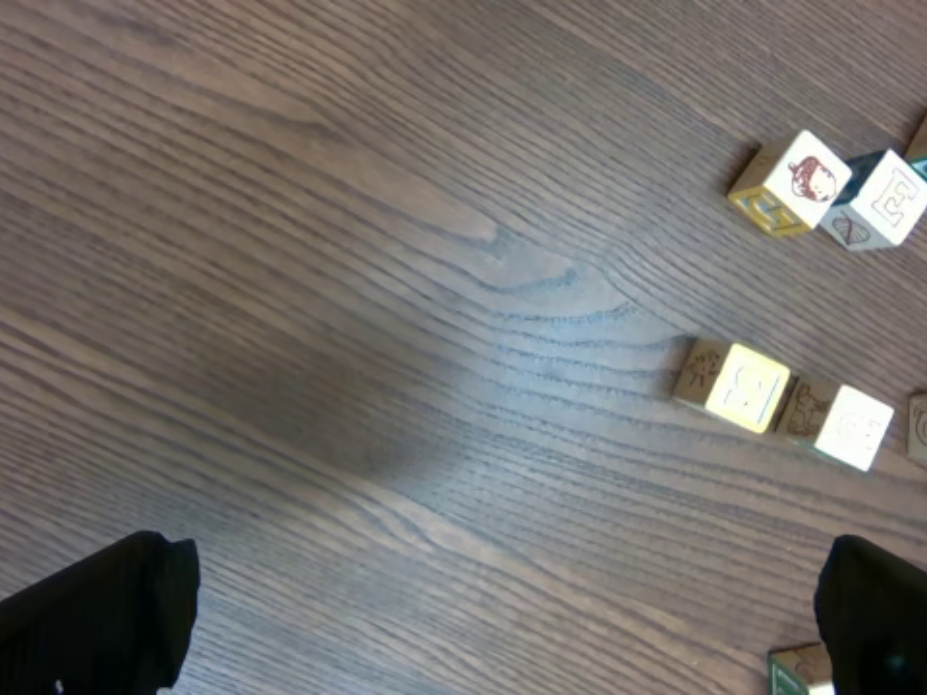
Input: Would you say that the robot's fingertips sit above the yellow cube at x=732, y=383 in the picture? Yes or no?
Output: No.
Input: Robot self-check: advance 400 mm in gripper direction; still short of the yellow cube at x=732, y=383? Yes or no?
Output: No
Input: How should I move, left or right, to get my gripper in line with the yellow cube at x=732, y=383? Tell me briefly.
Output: The answer is right.
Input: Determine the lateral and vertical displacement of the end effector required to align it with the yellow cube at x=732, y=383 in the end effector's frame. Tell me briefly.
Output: Shift 104 mm to the right and 55 mm down.
